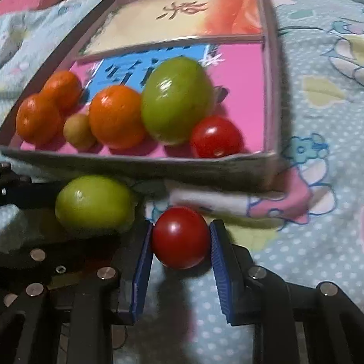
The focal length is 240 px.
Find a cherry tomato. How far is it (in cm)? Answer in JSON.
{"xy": [180, 237], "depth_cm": 10.5}
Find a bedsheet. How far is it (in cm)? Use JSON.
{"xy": [361, 164], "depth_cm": 11.1}
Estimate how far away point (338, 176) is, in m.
0.111
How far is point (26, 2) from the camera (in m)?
0.398
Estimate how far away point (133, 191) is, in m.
0.140
